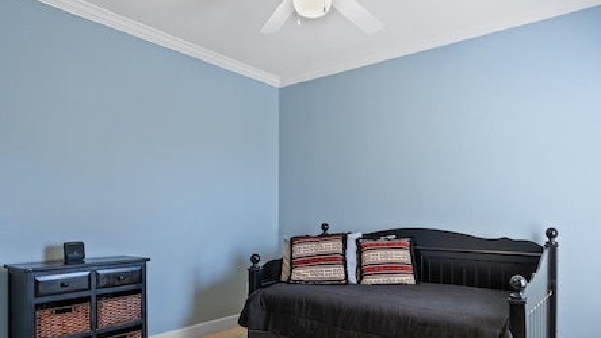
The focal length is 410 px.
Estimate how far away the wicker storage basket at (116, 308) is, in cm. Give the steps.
Edge pixels: (96, 310), (142, 310)
Actual size: about 30.5 cm
Size in pixels = 142 - 96 = 46 px
Depth = focal length * actual size / size in pixels = 410 * 30.5 / 46 = 271.8 cm
